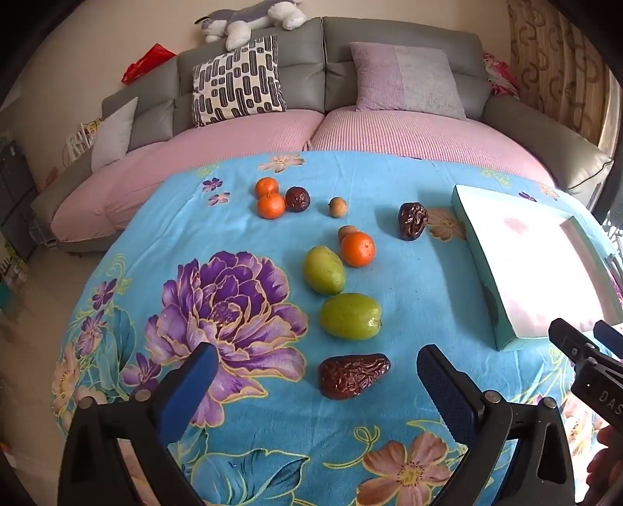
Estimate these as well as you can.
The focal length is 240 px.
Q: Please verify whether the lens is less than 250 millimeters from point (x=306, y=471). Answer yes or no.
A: yes
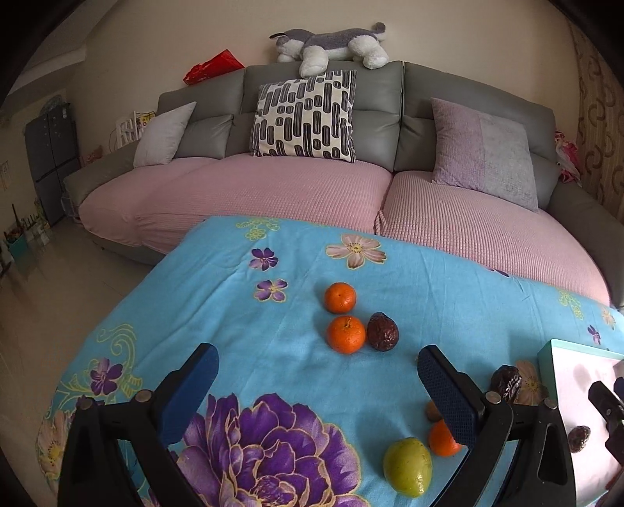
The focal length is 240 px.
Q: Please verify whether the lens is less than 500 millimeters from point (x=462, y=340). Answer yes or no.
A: yes
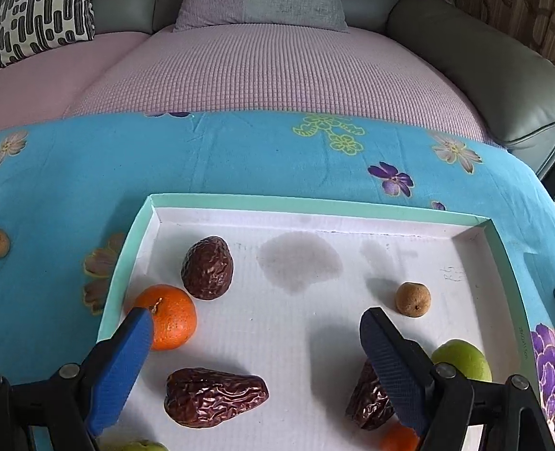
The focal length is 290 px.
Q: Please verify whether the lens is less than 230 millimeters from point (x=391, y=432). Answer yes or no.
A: yes
